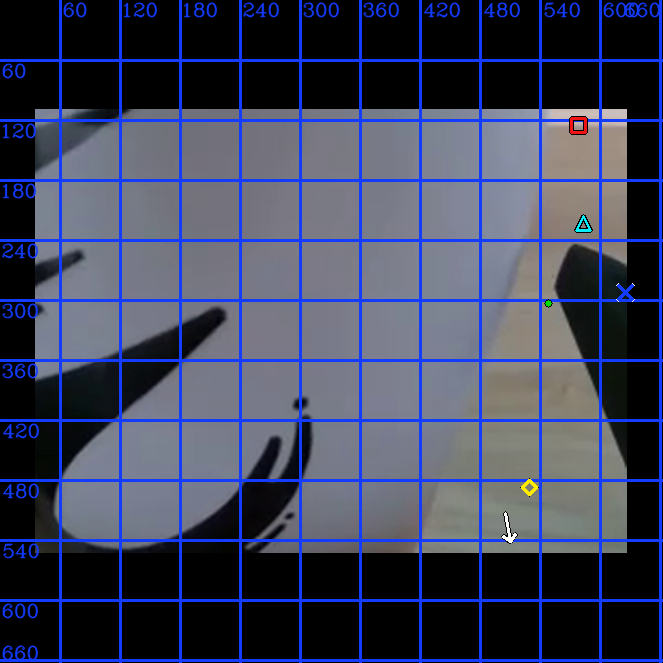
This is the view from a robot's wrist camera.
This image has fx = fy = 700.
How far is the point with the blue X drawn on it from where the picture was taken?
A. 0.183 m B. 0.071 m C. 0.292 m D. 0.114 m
D. 0.114 m
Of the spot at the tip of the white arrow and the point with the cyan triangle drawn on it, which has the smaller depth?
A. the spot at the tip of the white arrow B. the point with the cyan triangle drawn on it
A. the spot at the tip of the white arrow
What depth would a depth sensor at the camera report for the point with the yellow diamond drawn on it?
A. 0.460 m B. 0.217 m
B. 0.217 m
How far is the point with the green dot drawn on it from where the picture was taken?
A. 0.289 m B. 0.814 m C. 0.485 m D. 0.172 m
A. 0.289 m
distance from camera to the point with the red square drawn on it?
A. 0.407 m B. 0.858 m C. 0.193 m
A. 0.407 m
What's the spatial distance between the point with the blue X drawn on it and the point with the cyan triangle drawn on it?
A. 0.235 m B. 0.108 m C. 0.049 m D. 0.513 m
A. 0.235 m
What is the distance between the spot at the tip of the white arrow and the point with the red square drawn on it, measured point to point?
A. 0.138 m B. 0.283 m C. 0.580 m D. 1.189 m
B. 0.283 m
